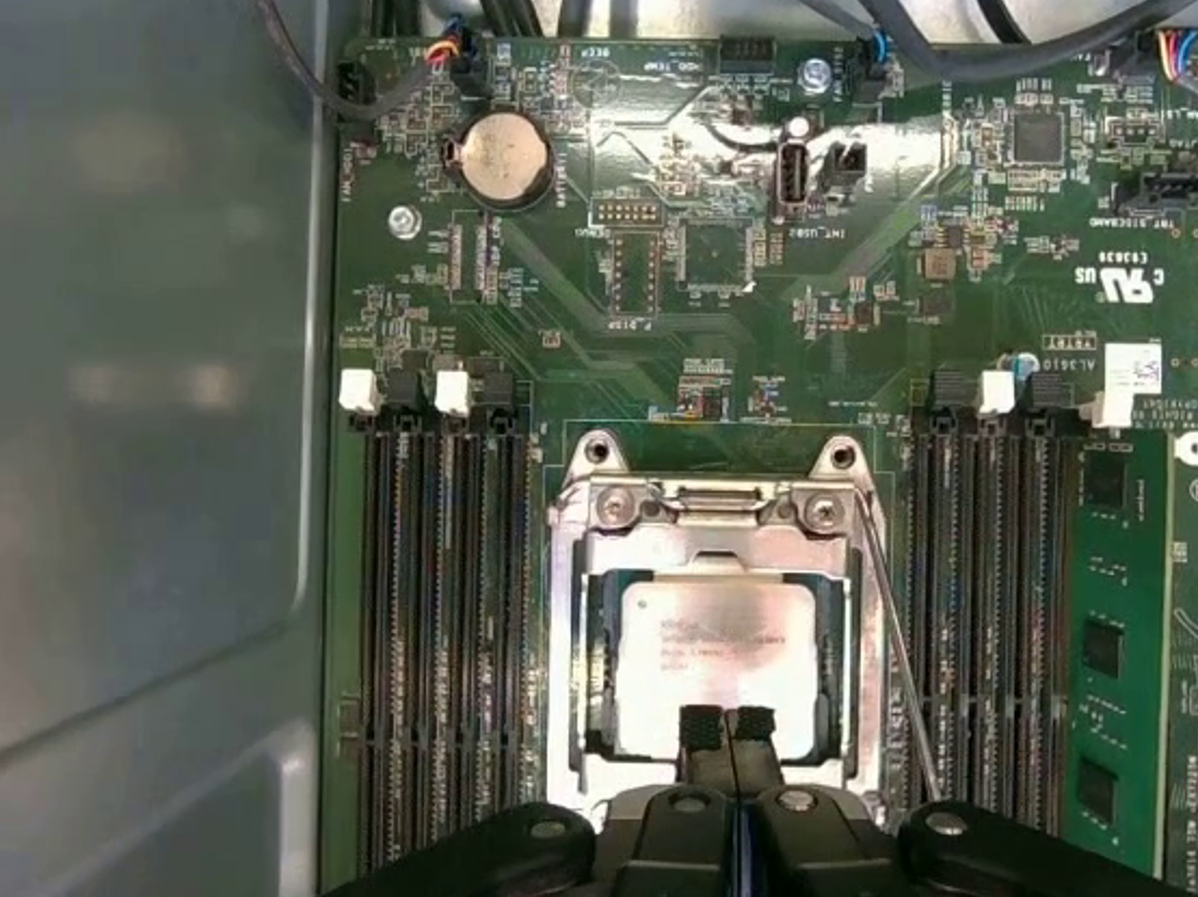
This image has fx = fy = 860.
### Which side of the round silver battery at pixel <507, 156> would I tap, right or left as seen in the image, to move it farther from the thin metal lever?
Right

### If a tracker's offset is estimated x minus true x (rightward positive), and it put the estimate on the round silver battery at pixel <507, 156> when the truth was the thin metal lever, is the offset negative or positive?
Negative

